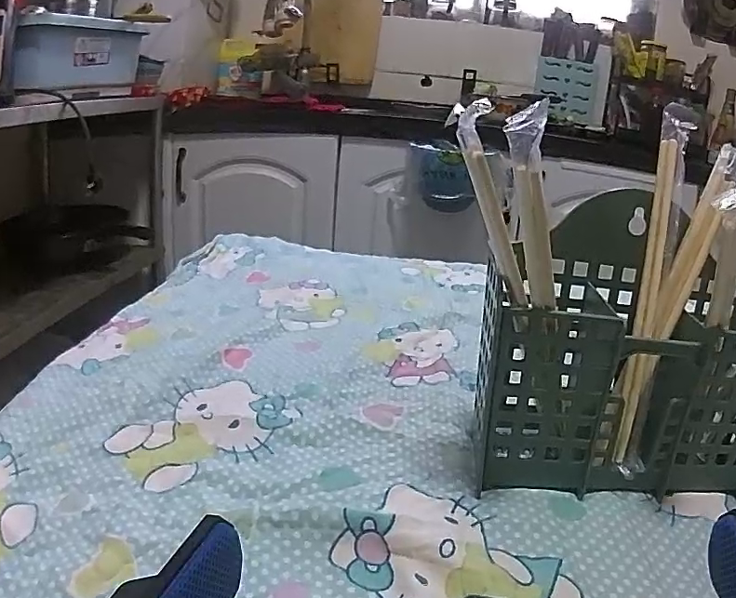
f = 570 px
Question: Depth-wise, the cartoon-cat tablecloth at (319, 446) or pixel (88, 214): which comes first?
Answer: the cartoon-cat tablecloth at (319, 446)

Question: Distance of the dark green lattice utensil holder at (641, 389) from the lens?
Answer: 10.5 inches

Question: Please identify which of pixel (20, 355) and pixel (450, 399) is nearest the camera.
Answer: pixel (450, 399)

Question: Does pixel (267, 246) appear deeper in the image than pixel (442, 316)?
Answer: yep

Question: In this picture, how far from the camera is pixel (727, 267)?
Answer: 8.7 inches

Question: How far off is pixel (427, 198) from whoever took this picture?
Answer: 45.4 inches

